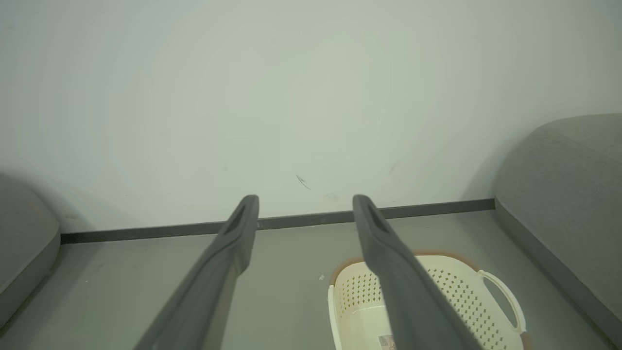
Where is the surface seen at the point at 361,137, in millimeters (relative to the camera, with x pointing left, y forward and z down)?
(-130, 613, -82)

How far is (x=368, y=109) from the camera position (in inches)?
22.39

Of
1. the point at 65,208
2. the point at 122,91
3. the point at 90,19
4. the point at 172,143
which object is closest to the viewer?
the point at 90,19

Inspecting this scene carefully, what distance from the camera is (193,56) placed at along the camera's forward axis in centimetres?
49.0

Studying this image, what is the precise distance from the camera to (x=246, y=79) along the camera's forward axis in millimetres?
521

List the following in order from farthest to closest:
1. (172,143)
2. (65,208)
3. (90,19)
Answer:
(65,208) → (172,143) → (90,19)

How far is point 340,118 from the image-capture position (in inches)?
22.86

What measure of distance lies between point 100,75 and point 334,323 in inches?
26.65

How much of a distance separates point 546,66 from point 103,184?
1180 millimetres

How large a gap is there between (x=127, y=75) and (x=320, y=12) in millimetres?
434

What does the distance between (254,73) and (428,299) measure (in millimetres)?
536

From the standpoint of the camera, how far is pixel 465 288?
0.45 metres

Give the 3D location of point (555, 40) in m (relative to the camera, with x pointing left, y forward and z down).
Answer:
(-0.537, 0.488, -0.286)

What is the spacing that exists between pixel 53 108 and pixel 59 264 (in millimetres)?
478

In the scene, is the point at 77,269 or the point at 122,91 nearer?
the point at 122,91

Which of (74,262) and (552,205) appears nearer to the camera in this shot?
(552,205)

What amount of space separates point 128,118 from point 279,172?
0.39m

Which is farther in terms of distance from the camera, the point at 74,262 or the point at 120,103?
the point at 74,262

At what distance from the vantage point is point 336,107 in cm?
56.4

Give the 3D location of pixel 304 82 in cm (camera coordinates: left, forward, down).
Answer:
(1.4, 52.9, -19.5)

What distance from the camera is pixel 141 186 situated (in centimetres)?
67.1

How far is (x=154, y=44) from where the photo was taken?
1.551 feet

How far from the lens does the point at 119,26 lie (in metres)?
0.45
